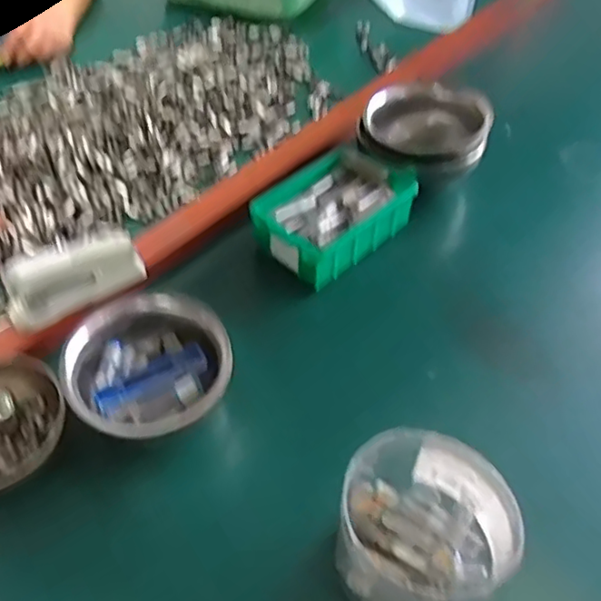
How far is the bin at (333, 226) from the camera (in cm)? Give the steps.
Edge pixels: (280, 265), (410, 169)
Actual size ≈ 16.1 cm
Size in the image = √((410 - 280)² + (265 - 169)²) = 162 px
Focal length ≈ 620 px
Depth = focal length · actual size / size in the image = 620 · 16.1 / 162 = 61.6 cm
